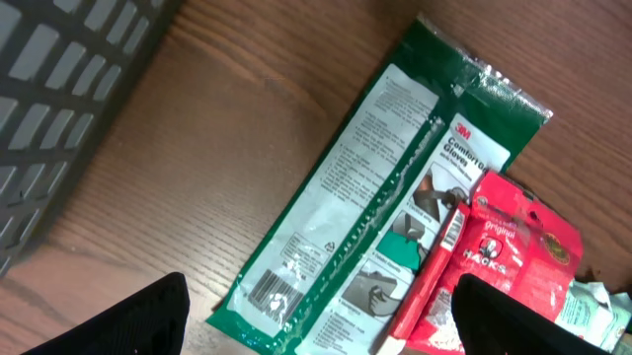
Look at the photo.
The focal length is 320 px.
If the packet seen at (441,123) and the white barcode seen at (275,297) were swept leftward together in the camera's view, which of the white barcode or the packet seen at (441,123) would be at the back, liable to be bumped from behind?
The packet.
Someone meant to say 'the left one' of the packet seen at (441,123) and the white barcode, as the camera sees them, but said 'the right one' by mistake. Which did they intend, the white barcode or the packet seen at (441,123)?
The white barcode.
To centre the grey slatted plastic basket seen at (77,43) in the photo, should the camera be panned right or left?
Left.
